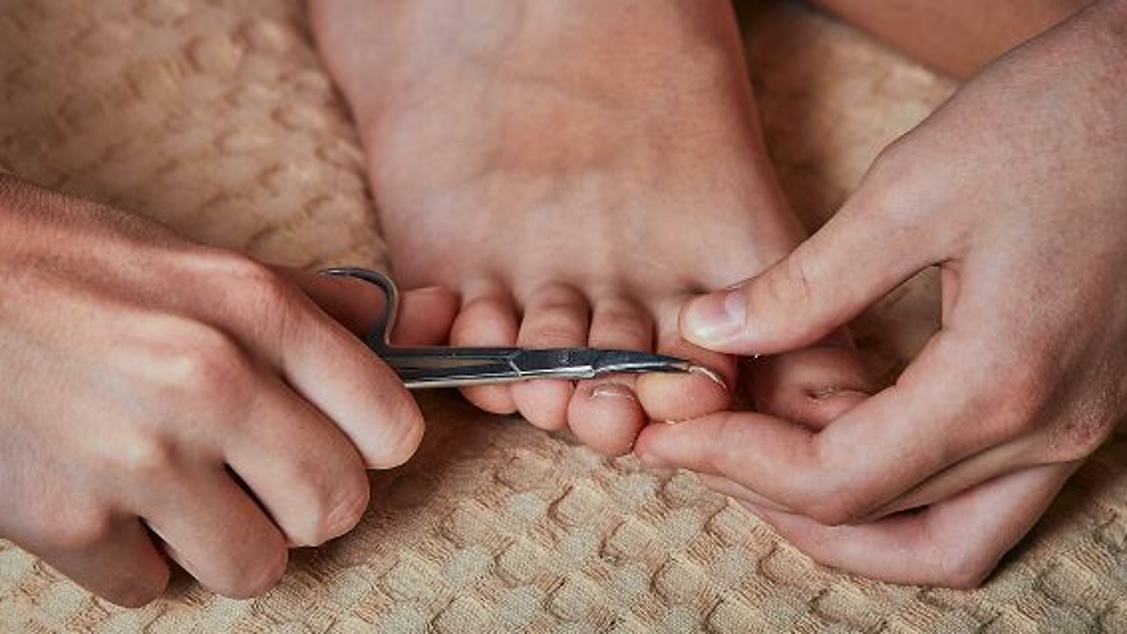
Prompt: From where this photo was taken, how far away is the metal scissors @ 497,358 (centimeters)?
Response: about 42.8cm

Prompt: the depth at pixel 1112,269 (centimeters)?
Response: about 39.5cm

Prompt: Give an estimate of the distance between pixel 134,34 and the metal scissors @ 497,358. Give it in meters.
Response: about 0.131m

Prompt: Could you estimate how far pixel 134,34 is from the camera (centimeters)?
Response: about 51.3cm

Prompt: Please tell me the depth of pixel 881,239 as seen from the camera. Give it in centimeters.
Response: about 40.0cm

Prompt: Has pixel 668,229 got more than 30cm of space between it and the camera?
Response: yes

